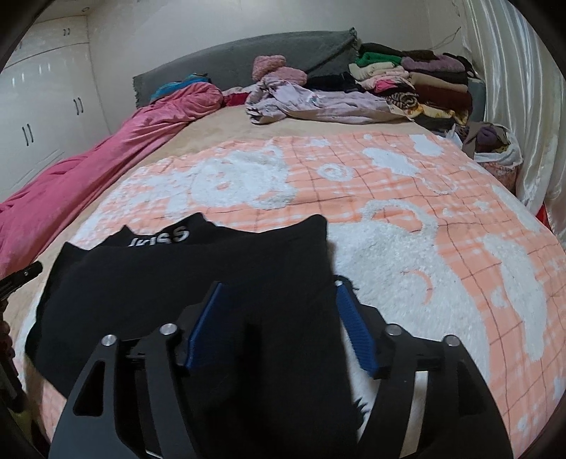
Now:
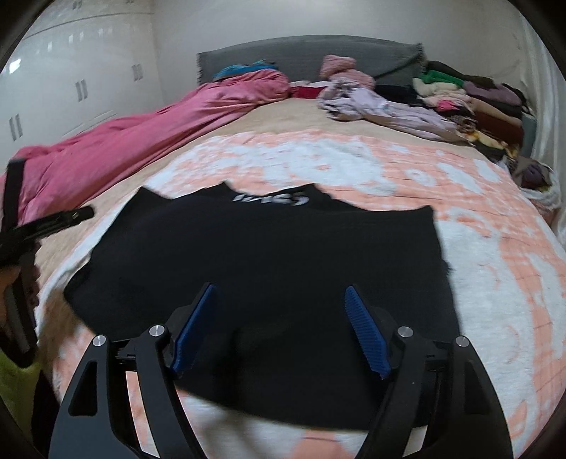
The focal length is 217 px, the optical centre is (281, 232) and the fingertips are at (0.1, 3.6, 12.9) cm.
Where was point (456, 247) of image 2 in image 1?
[366, 255]
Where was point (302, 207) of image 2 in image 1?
[182, 243]
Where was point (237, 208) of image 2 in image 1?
[130, 255]
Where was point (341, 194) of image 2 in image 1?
[232, 215]
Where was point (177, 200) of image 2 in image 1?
[90, 252]
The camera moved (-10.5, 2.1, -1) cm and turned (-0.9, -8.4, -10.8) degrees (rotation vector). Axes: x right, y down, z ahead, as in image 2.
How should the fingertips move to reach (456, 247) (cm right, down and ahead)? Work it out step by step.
In image 1: (366, 255)
Lens distortion: too large to triangulate
Depth: about 20.0 cm
Right of the camera: about 21.3 cm
Down from the camera: about 1.8 cm
Offset = (right, down, depth) - fingertips = (21.3, 1.8, 20.0) - (0.1, 3.6, 12.9) = (21.2, -1.8, 7.1) cm
If I closed now, would that point be between the fingertips? no
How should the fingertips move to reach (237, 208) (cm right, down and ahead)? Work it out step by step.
In image 1: (130, 255)
Lens distortion: too large to triangulate
Depth: about 25.6 cm
Right of the camera = (x - centre x) * depth / focal length = (237 - 281) * 25.6 / 217 = -5.2 cm
Down from the camera = (y - centre y) * depth / focal length = (208 - 232) * 25.6 / 217 = -2.8 cm
Offset = (right, down, depth) - fingertips = (-5.2, -2.8, 25.6) - (0.1, 3.6, 12.9) = (-5.3, -6.4, 12.7) cm
If I closed now, would that point be between the fingertips? no
